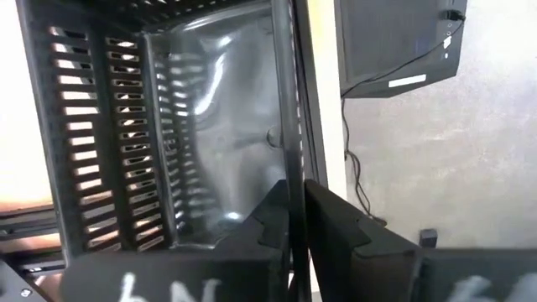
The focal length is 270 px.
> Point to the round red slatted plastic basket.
This image doesn't seem to have a round red slatted plastic basket in it.
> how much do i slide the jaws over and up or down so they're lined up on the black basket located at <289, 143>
I'd say 0.2 inches to the left and 1.1 inches up.
